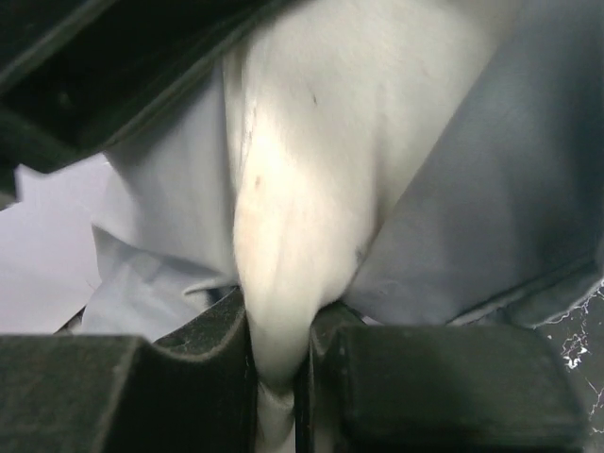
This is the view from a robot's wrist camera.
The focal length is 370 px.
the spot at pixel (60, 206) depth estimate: 0.546 m
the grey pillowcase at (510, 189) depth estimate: 0.095 m
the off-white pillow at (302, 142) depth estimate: 0.097 m
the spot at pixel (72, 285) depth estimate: 0.634 m
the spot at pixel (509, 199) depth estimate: 0.096 m
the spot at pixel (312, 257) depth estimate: 0.098 m
